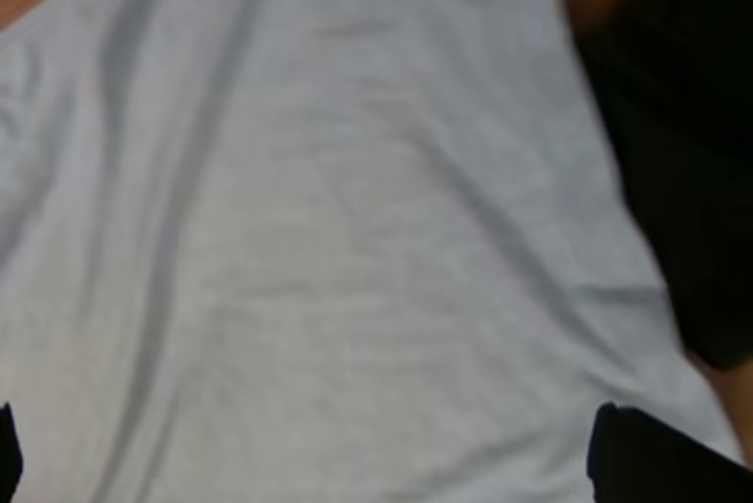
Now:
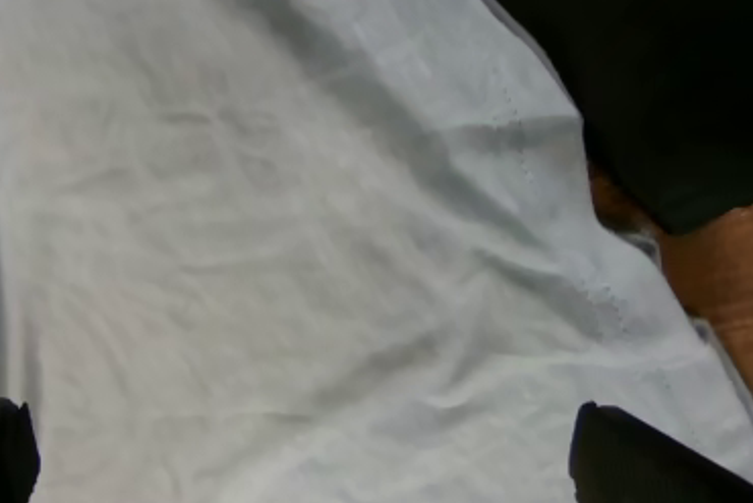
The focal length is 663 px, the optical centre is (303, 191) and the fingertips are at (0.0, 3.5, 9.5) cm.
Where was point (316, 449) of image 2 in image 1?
out of view
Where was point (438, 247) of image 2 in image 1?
[553, 366]
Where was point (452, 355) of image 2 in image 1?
[550, 449]
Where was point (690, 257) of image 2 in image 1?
[732, 387]
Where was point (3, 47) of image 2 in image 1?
[233, 180]
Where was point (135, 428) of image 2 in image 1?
[253, 501]
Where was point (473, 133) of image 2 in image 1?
[591, 291]
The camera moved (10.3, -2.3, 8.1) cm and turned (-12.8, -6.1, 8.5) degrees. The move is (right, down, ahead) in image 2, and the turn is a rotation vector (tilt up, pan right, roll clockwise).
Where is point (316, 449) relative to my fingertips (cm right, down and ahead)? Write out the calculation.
Match in image 1: out of view, so can't triangulate
Depth by eye ≈ 24.9 cm
Right of the camera = (x − centre x) × depth / focal length = (316 − 303) × 24.9 / 663 = 0.5 cm
Down from the camera = (y − centre y) × depth / focal length = (449 − 191) × 24.9 / 663 = 9.7 cm
Offset = (right, down, depth) − fingertips = (0.5, 9.7, 24.9) − (0.0, 3.5, 9.5) = (0.5, 6.2, 15.4) cm
Would the fingertips close on that exact spot? no
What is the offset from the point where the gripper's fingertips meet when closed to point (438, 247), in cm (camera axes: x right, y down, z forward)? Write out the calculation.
Match in image 1: (553, 366)
Lens distortion: small
Without the rotation = (553, 366) rotated by (12.8, 6.1, -8.5) degrees = (642, 175)
Disparity in x = 642 − 438 = 204 px
Pixels from centre = 642 − 303 = 339 px
Depth = (focal length × move right − pixels from centre × move ahead) / disparity = (663 × 10.3 − 339 × 8.1) / 204 = (6828.9 − 2745.9) / 204 = 4083 / 204 = 20.0 cm
Right of the camera = (x − centre x) × depth / focal length = (438 − 303) × 20.0 / 663 = 4.1 cm
Down from the camera = (y − centre y) × depth / focal length = (247 − 191) × 20.0 / 663 = 1.7 cm
Offset = (right, down, depth) − fingertips = (4.1, 1.7, 20.0) − (0.0, 3.5, 9.5) = (4.1, -1.8, 10.5) cm
Would the fingertips close on that exact spot? no
